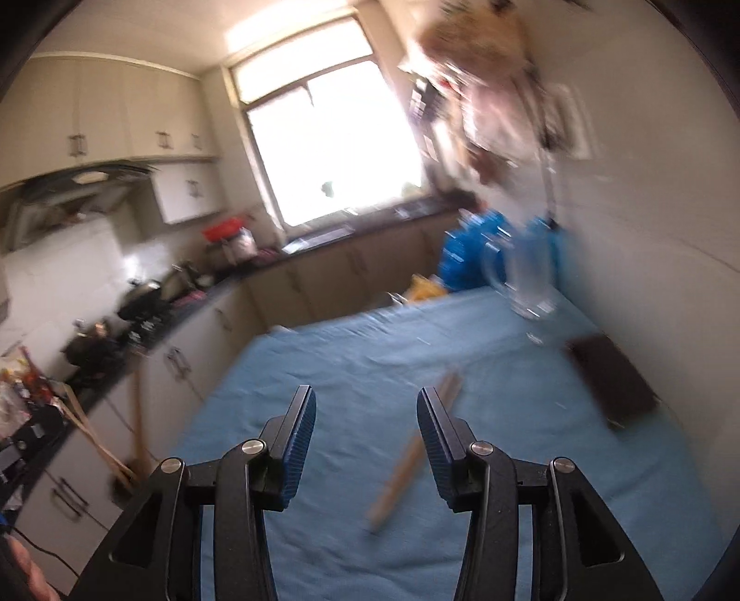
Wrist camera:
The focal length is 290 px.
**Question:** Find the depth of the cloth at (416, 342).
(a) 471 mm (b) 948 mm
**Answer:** a

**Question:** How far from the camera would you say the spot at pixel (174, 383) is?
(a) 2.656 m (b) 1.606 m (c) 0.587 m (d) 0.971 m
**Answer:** d

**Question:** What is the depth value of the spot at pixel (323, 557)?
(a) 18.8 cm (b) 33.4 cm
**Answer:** a

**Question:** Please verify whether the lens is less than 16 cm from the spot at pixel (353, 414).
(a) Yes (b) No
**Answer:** b

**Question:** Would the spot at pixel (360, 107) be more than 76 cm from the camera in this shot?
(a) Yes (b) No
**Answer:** a

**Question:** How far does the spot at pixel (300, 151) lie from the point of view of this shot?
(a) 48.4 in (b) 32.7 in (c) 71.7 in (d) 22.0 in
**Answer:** c

